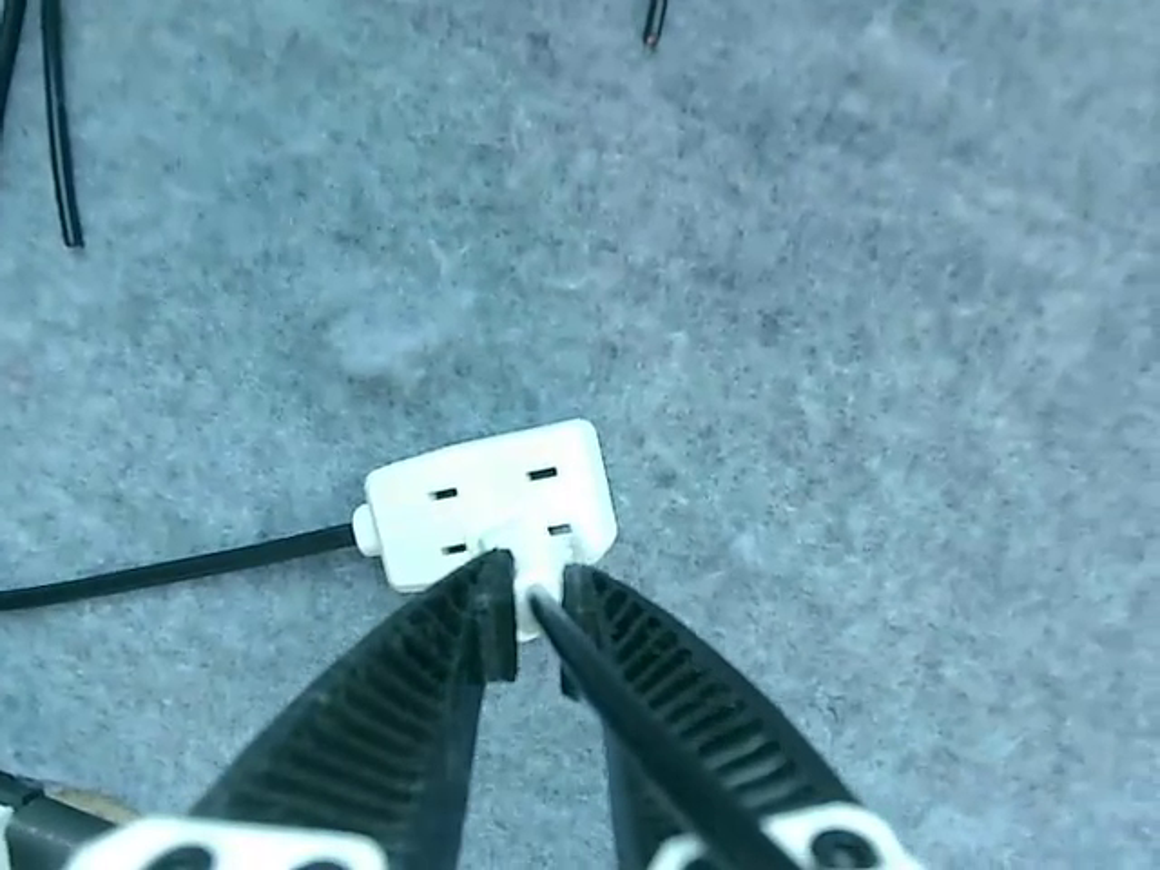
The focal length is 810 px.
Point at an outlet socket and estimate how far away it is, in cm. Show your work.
Location: (486, 495)
Edge pixels: (356, 533), (609, 486)
Size in pixels = sqrt((609 - 356)^2 + (533 - 486)^2) = 257 px
Physical size: about 5.8 cm
Depth = focal length * physical size / size in pixels = 810 * 5.8 / 257 = 18.3 cm
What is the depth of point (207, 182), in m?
0.188
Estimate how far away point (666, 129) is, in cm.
17.4
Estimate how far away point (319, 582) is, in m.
0.196
